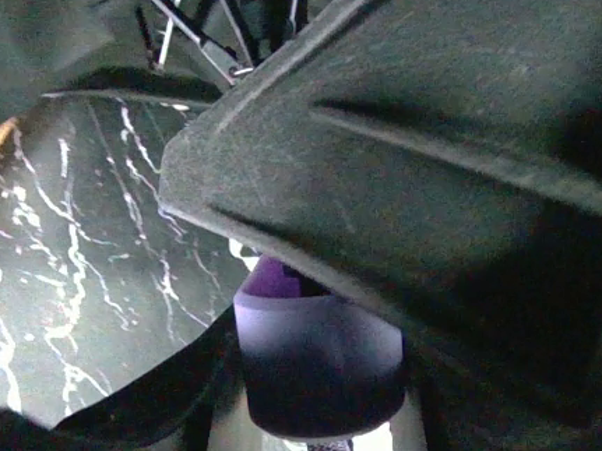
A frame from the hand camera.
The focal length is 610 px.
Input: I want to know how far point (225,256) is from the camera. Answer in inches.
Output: Close to 16 inches.
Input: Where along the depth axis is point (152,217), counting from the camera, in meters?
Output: Close to 0.43 meters.
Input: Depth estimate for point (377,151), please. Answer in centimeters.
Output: 8 centimeters.
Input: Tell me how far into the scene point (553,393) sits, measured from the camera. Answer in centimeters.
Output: It's 6 centimeters away.
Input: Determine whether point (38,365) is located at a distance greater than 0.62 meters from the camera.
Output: no
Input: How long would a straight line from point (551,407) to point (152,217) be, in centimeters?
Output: Around 39 centimeters.
